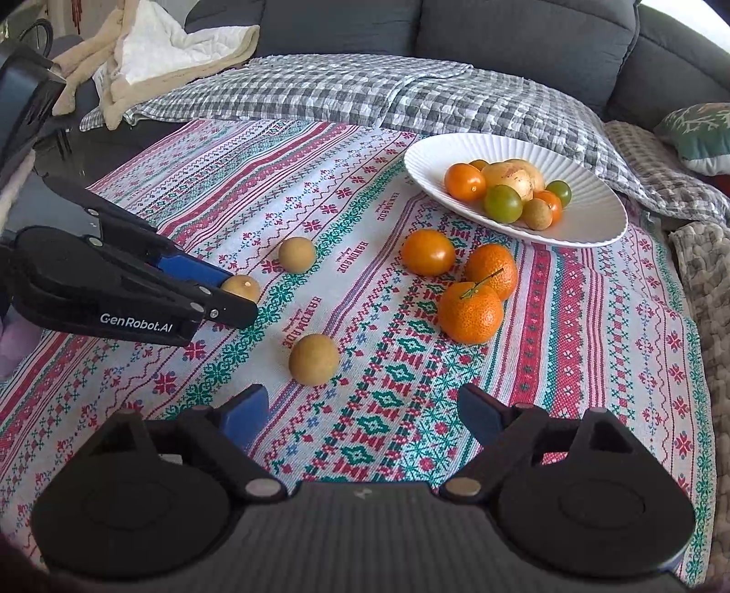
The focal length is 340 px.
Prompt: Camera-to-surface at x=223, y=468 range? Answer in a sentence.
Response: The distance from the camera to the surface at x=223, y=468 comes out to 61 millimeters.

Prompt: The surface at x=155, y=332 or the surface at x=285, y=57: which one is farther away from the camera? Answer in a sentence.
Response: For the surface at x=155, y=332 versus the surface at x=285, y=57, the deeper object is the surface at x=285, y=57.

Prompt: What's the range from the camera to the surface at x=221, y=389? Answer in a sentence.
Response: In this image, the depth of the surface at x=221, y=389 is roughly 174 millimeters.

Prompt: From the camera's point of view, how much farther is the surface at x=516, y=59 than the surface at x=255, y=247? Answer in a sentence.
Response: Along the optical axis, the surface at x=516, y=59 is offset behind the surface at x=255, y=247 by 358 millimeters.

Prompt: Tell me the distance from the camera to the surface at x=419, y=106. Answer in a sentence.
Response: From the lens, the surface at x=419, y=106 is about 400 millimeters away.

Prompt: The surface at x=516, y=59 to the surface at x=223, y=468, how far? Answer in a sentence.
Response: The straight-line distance between the surface at x=516, y=59 and the surface at x=223, y=468 is 951 millimeters.

